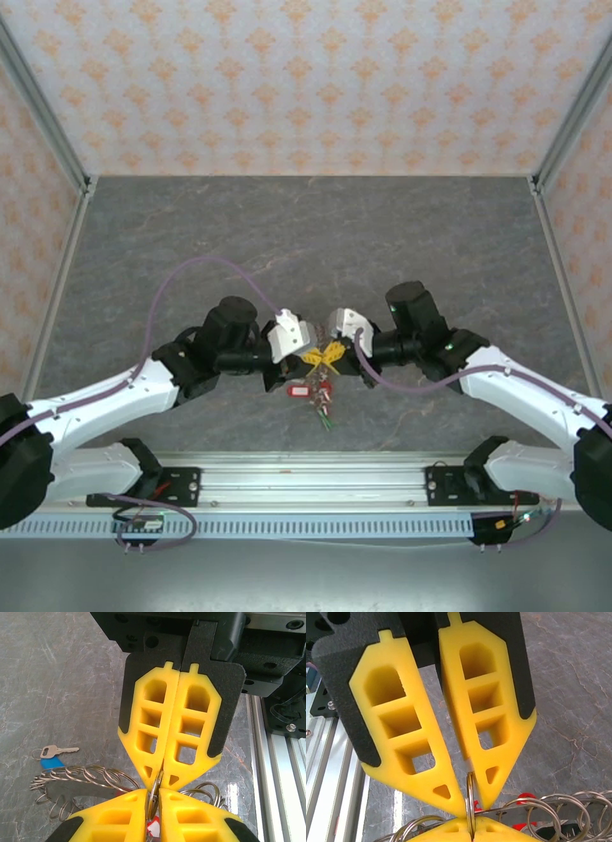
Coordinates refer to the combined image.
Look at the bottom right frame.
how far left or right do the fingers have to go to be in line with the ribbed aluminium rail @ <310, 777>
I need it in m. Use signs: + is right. -0.196
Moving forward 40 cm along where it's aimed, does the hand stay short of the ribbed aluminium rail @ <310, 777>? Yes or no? No
